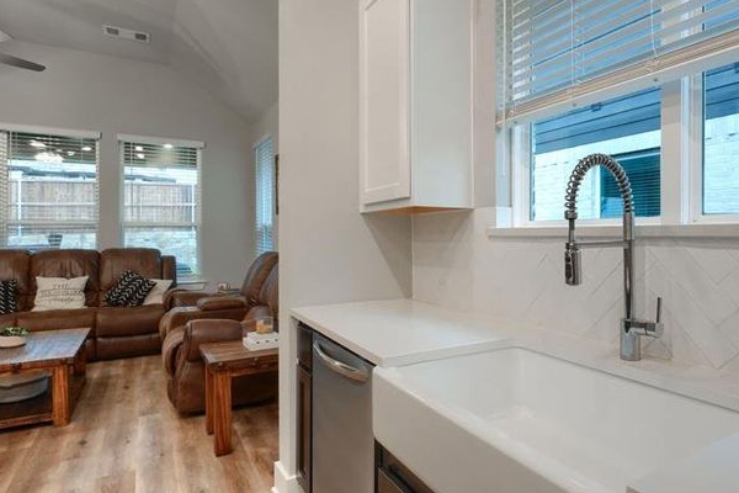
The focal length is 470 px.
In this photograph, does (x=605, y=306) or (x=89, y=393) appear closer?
(x=605, y=306)

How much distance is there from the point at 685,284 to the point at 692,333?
0.40ft

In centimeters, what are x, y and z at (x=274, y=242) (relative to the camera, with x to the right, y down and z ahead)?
(-103, -6, 559)

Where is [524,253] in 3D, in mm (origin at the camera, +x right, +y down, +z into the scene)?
(563, 24, 1617)

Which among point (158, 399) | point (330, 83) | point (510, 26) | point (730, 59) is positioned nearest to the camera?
point (730, 59)

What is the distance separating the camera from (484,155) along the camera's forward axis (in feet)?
6.01

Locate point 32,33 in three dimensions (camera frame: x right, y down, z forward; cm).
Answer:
(-346, -224, 548)

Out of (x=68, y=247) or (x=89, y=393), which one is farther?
(x=68, y=247)

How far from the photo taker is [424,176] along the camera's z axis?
1786 millimetres

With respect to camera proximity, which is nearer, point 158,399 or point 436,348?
point 436,348

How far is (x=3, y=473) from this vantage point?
265cm

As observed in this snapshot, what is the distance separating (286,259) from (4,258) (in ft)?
14.2

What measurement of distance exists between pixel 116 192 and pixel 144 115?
0.99 m

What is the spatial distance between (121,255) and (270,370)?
134 inches

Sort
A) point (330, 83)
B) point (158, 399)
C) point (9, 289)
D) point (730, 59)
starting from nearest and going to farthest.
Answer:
point (730, 59) → point (330, 83) → point (158, 399) → point (9, 289)

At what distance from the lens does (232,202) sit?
6445mm

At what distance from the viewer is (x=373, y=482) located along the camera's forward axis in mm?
1309

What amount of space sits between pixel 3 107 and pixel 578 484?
672 centimetres

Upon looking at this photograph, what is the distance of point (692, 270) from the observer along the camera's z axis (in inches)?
41.6

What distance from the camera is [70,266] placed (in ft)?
17.4

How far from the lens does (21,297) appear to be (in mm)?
5131

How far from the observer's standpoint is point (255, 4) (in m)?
3.94

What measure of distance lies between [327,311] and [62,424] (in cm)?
226
